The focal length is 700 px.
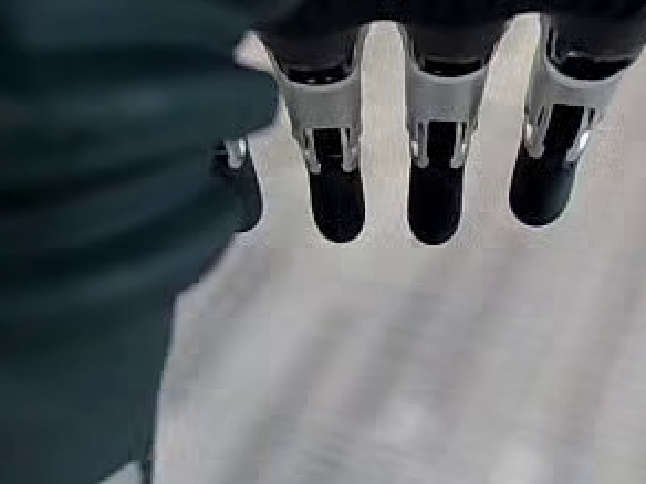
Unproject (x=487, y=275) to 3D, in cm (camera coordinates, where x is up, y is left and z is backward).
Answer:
(-3.1, -15.9, -67.2)

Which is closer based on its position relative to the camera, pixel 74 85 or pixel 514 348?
pixel 74 85

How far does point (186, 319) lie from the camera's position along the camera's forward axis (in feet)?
2.34

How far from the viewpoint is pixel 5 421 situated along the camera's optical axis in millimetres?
62

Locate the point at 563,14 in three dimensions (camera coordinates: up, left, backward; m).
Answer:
(0.027, -0.029, -0.089)

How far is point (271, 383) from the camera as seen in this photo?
636mm

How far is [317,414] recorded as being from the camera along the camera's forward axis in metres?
0.60

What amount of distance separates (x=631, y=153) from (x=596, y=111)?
2.166ft

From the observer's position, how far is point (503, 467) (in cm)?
53.5

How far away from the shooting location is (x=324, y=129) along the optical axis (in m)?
0.15

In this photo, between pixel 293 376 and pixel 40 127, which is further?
pixel 293 376

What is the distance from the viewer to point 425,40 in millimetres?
119

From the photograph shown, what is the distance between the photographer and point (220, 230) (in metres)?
0.07

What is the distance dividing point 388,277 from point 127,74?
64.8 cm

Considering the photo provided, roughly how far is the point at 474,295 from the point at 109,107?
0.63 meters

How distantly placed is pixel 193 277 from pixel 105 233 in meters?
0.01

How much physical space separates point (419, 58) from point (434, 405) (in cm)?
48.8

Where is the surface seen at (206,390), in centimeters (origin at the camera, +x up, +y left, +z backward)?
(-13.7, 10.8, -64.5)

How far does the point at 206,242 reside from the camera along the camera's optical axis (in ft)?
0.23

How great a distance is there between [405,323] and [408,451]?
0.13 meters
